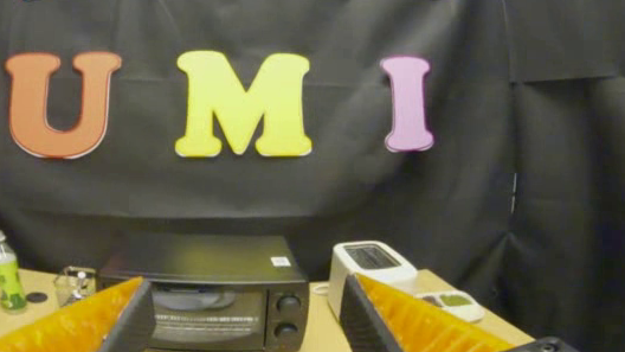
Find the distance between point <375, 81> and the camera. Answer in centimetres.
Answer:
Approximately 104.4 cm.
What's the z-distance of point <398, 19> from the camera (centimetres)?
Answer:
Approximately 106.3 cm.
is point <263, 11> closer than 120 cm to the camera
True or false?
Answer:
True.
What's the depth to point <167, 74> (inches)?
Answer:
Approximately 35.4 in.
